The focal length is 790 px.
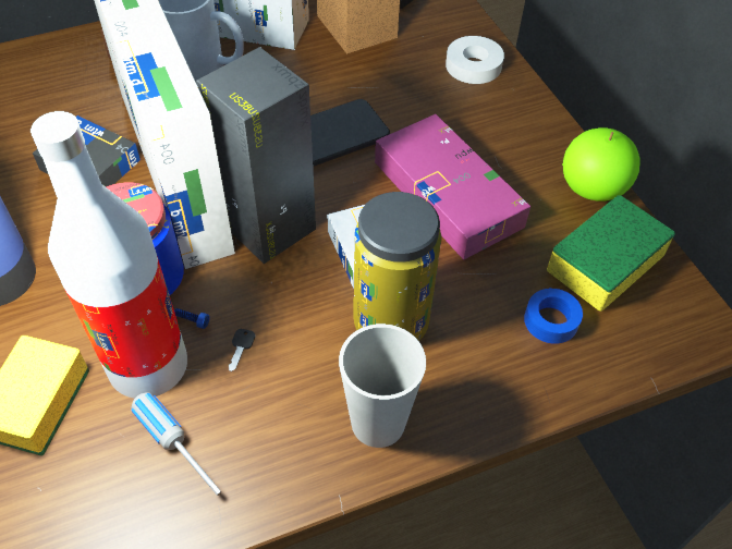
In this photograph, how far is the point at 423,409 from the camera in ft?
2.39

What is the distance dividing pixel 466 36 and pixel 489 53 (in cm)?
4.4

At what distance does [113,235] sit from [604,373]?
0.46 meters

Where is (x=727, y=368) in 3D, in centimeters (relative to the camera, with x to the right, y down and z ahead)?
(34.3, 9.0, 76.5)

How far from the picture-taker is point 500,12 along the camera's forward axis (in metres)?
2.57

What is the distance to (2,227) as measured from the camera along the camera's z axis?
0.73m

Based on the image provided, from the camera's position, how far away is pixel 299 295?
2.634 ft

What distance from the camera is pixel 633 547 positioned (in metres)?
1.54

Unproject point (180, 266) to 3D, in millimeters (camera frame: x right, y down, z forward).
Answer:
(-187, -8, 794)

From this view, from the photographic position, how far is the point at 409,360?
2.179ft

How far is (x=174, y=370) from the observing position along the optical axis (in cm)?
72.4

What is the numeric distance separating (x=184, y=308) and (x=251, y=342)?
8.1cm

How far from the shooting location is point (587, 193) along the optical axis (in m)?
0.86

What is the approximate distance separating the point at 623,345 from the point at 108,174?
22.53 inches

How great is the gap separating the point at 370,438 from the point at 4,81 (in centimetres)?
67.5

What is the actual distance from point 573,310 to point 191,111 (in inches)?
15.91

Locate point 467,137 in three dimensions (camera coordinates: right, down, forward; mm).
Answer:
(121, -162, 945)

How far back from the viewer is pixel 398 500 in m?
0.69
